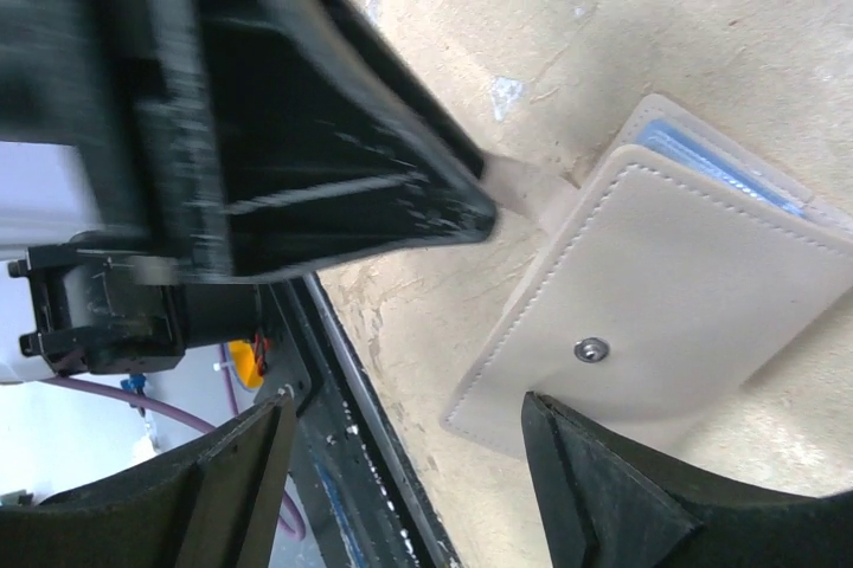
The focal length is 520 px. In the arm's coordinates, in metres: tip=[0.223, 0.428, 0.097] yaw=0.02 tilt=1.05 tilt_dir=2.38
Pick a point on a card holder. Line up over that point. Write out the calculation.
Card holder: at (687, 271)
Spot straight below the gripper: (579, 370)
Offset right in the image ≈ 0.061 m
Offset up in the image ≈ 0.043 m
Image right, in the arm's axes = (cos(yaw), sin(yaw)) = (cos(0.02), sin(0.02)) = (1.000, 0.020)
Image up, in the arm's axes = (-sin(yaw), cos(yaw)) = (-0.020, 1.000)
Move = offset right * image right + offset up * image up = 0.061 * (1.000, 0.020) + 0.043 * (-0.020, 1.000) = (0.060, 0.044) m
Target = tip + move = (0.223, 0.428) + (0.060, 0.044) = (0.283, 0.472) m
Distance to move = sqrt(0.060^2 + 0.044^2) = 0.074 m
Lined up to begin with (within 0.02 m)? 0.074 >= 0.02, so no
